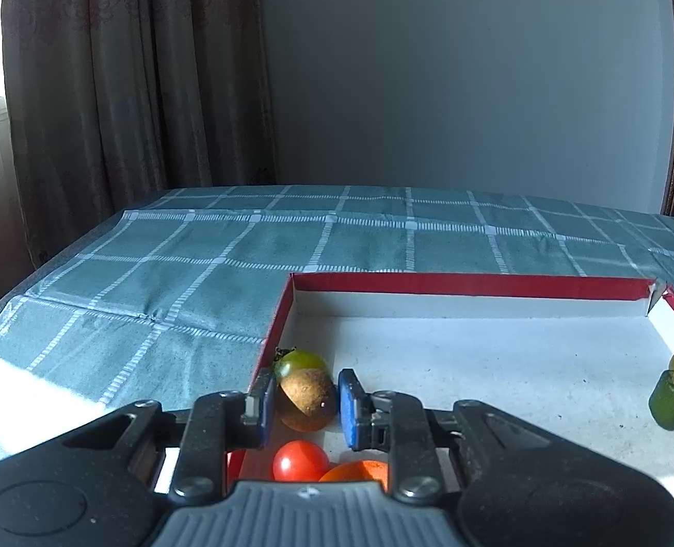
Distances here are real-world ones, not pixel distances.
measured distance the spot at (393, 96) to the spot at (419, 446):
44 inches.
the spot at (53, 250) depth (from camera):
25 inches.
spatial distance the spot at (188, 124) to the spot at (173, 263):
25 inches.
